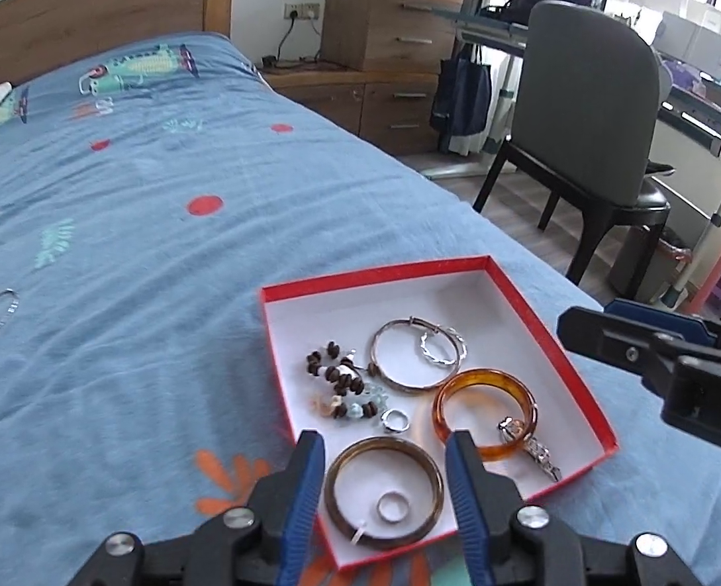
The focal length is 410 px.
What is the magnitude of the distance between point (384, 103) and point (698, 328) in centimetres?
174.9

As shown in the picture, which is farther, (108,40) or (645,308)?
(108,40)

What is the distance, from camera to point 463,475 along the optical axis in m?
0.092

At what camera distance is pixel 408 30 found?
1.466 meters

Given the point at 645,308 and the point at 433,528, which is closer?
the point at 645,308

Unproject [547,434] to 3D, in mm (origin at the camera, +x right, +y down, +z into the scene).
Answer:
(138, 103, 265)

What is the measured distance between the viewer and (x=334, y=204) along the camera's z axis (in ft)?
1.537

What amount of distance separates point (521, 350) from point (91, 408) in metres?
0.344

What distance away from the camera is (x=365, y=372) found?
29.9 cm

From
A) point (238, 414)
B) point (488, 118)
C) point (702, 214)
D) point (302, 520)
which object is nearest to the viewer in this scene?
point (302, 520)

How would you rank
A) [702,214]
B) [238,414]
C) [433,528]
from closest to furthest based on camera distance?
[433,528] → [238,414] → [702,214]

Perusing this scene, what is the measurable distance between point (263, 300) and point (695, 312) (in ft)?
5.183

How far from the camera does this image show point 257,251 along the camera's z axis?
0.394m

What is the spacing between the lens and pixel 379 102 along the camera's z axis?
64.96 inches

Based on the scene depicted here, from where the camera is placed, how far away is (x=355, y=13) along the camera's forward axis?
1.423 meters

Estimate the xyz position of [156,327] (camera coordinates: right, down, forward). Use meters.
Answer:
(-0.171, 0.025, 0.310)

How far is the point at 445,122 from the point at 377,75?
0.352 meters

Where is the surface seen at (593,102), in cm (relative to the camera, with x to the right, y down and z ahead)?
(51.7, -45.2, 74.5)

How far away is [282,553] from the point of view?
0.224 ft

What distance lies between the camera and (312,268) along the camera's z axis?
0.379 m

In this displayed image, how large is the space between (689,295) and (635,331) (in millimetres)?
1595

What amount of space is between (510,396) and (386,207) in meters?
0.273

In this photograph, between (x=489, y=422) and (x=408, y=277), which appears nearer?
(x=489, y=422)
